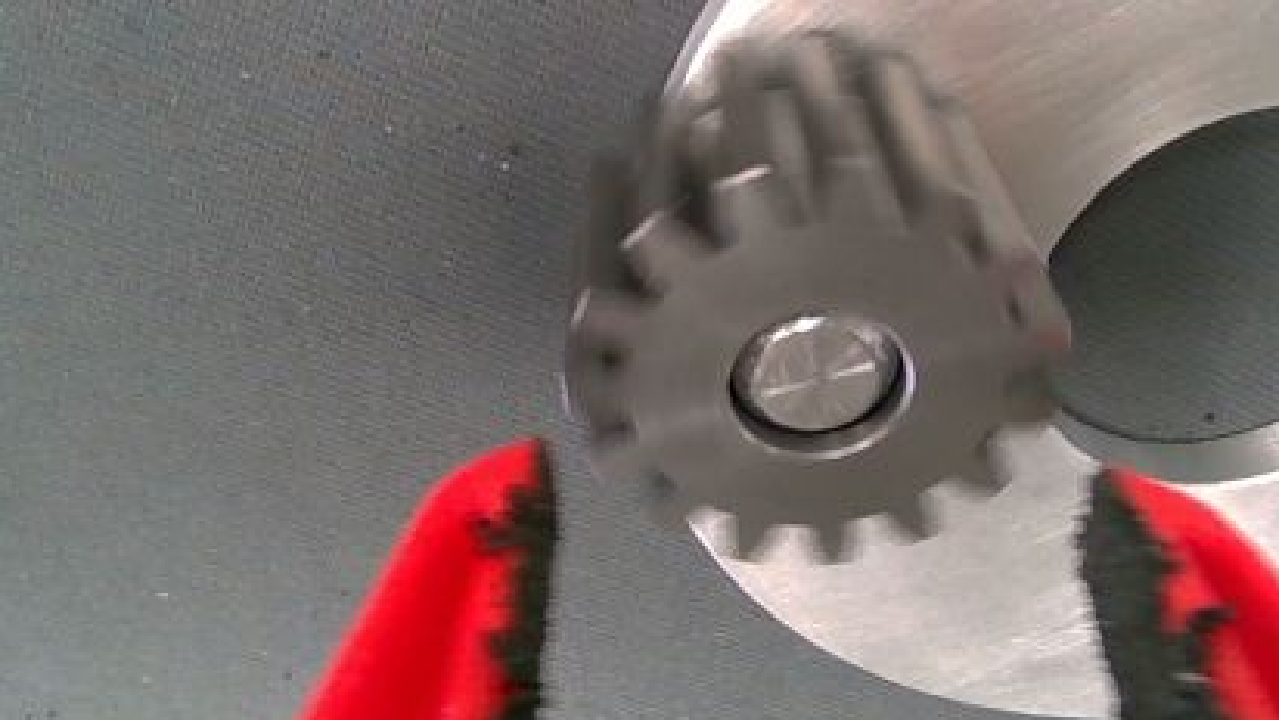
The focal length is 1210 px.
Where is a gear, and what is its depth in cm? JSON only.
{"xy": [818, 315], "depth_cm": 9.6}
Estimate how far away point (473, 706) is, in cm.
7.1
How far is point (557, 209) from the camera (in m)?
0.129
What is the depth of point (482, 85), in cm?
12.2
